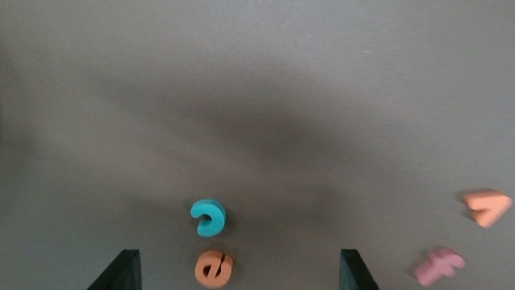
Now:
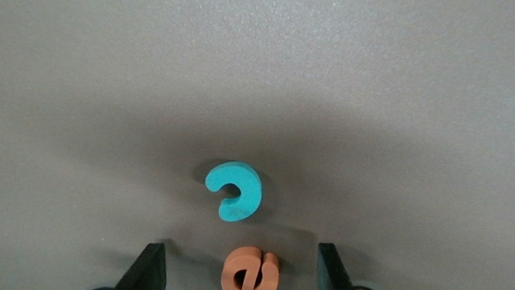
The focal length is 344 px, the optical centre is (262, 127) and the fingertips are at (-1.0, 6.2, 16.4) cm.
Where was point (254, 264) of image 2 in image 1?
[216, 263]
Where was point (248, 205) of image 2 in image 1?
[216, 228]
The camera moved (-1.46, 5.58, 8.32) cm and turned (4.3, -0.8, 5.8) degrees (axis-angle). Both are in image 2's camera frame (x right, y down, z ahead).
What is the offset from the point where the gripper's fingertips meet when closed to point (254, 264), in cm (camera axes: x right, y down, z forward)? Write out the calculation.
Match in image 1: (216, 263)
Lens distortion: small
With the camera's turn undone = (216, 263) rotated by (-4.3, 0.8, -5.8) degrees = (235, 297)
Shift in y = 297 - 264 = 33 px
Pixels from centre = 297 - 127 = 170 px
Depth = (focal length * move down - pixels from centre * move ahead) / shift = (344 * 5.58 - 170 * 8.32) / 33 = (1919.52 - 1414.4) / 33 = 505.12 / 33 = 15.3 cm
Right of the camera = (x - centre x) * depth / focal length = (254 - 262) * 15.3 / 344 = -0.4 cm
Down from the camera = (y - centre y) * depth / focal length = (264 - 127) * 15.3 / 344 = 6.1 cm
From the fingertips = (right, down, depth) - fingertips = (-0.4, 6.1, 15.3) - (-1.0, 6.2, 16.4) = (0.6, -0.1, -1.1) cm
Is that point where the fingertips would close? yes
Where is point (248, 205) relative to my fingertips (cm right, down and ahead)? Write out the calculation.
Match in image 1: (216, 228)
Lens distortion: small
With the camera's turn undone = (216, 228) rotated by (-4.3, 0.8, -5.8) degrees = (232, 261)
Shift in y = 261 - 205 = 56 px
Pixels from centre = 261 - 127 = 134 px
Depth = (focal length * move down - pixels from centre * move ahead) / shift = (344 * 5.58 - 134 * 8.32) / 56 = (1919.52 - 1114.88) / 56 = 804.64 / 56 = 14.4 cm
Right of the camera = (x - centre x) * depth / focal length = (248 - 262) * 14.4 / 344 = -0.6 cm
Down from the camera = (y - centre y) * depth / focal length = (205 - 127) * 14.4 / 344 = 3.3 cm
From the fingertips = (right, down, depth) - fingertips = (-0.6, 3.3, 14.4) - (-1.0, 6.2, 16.4) = (0.4, -2.9, -2.0) cm
Is that point where the fingertips would close? no
